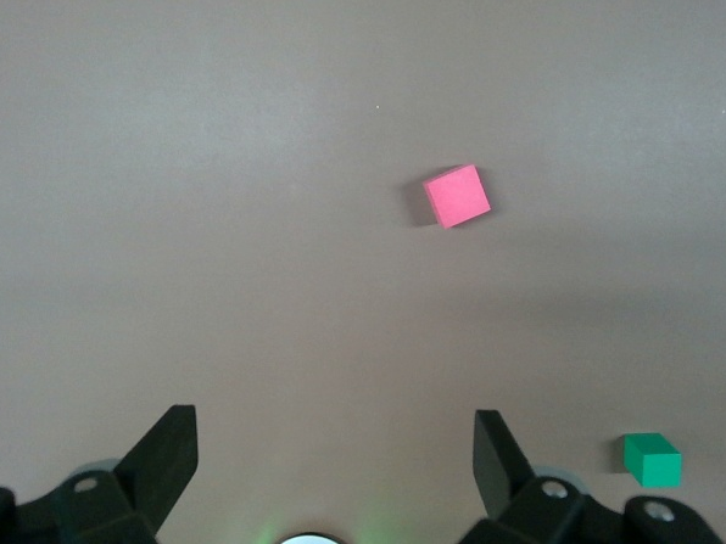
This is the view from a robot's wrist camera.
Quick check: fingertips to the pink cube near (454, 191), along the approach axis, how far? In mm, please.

409 mm

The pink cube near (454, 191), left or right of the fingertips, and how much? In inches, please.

4.6 in right

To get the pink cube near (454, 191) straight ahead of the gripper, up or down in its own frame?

up

